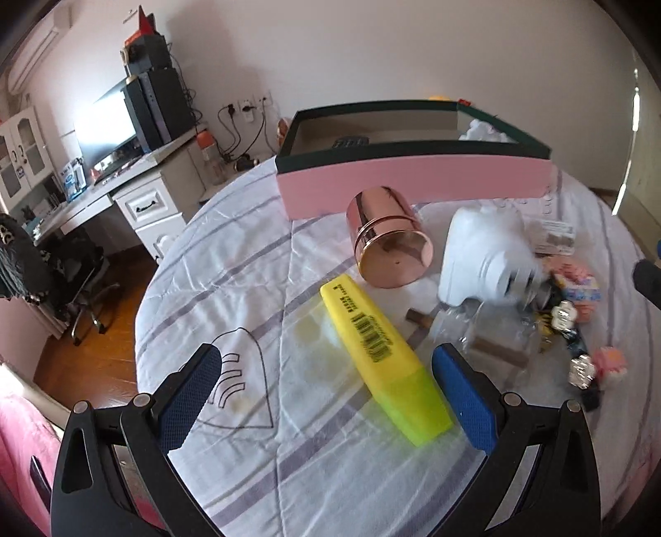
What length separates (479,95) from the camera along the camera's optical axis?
3.166 feet

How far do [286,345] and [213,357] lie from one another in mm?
43

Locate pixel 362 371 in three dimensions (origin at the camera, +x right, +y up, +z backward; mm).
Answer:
(17, -45, -107)

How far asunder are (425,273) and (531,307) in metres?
0.072

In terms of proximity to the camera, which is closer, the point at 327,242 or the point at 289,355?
the point at 289,355

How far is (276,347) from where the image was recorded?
13.3 centimetres

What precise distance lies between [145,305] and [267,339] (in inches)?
5.03

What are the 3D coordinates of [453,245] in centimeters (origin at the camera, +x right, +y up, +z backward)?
(6.5, 1.3, -11.8)

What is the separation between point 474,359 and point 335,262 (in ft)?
0.351

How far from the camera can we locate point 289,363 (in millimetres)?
125

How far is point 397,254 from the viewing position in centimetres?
13.8

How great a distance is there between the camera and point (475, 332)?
0.383 feet

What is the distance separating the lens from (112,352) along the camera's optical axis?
101.2 centimetres

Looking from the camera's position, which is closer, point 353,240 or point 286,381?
point 286,381

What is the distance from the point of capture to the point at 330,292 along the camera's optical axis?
0.143 meters

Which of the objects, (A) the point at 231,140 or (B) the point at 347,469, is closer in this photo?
(B) the point at 347,469

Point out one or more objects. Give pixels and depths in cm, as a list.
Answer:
- striped tablecloth (231, 264): 18.7 cm
- yellow highlighter (382, 355): 10.6 cm
- pink box (413, 182): 19.6 cm

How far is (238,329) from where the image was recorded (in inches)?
5.68
